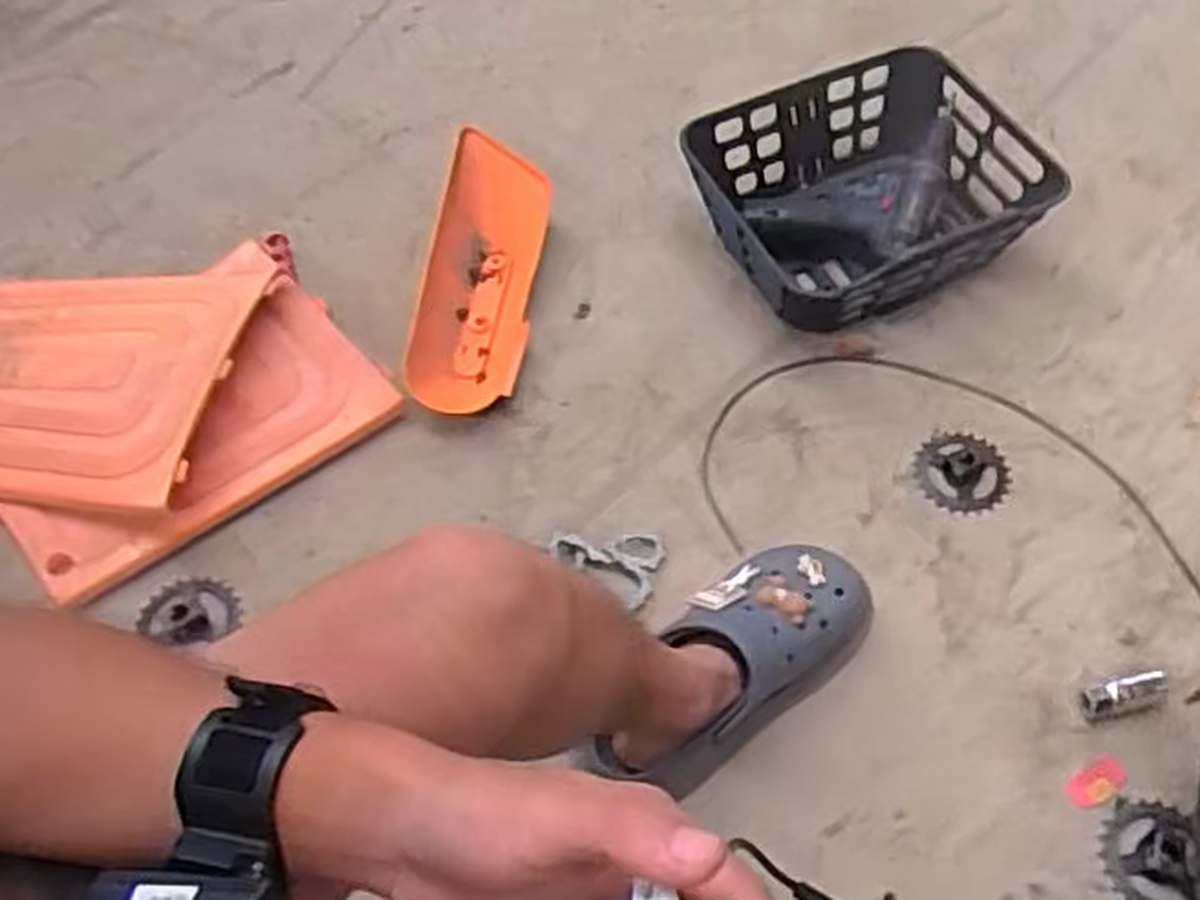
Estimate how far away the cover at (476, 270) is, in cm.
109.9
